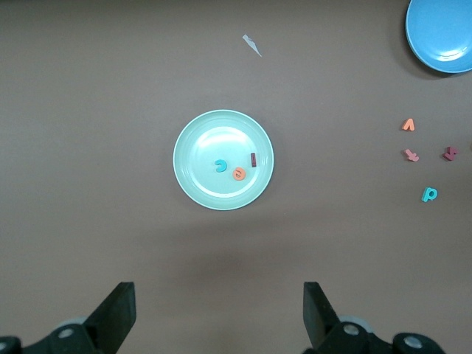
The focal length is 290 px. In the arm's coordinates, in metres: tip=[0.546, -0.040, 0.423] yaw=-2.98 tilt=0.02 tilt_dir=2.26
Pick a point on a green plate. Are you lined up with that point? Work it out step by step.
Green plate: at (226, 136)
Spot straight below the gripper: (231, 188)
Offset right in the picture: about -0.007 m
Offset up in the picture: about 0.106 m
Picture right, in the arm's axes = (cos(yaw), sin(yaw)) = (cos(-2.98), sin(-2.98)) = (-0.987, -0.161)
Picture up, in the arm's axes = (-sin(yaw), cos(yaw)) = (0.161, -0.987)
Move = offset right * picture right + offset up * picture up = -0.007 * (-0.987, -0.161) + 0.106 * (0.161, -0.987) = (0.024, -0.103) m
Goal = tip + move = (0.546, -0.040) + (0.024, -0.103) = (0.570, -0.143) m
Length of the move = sqrt(0.024^2 + (-0.103)^2) = 0.106 m
Lined up (within 0.02 m)? 0.106 >= 0.02, so no
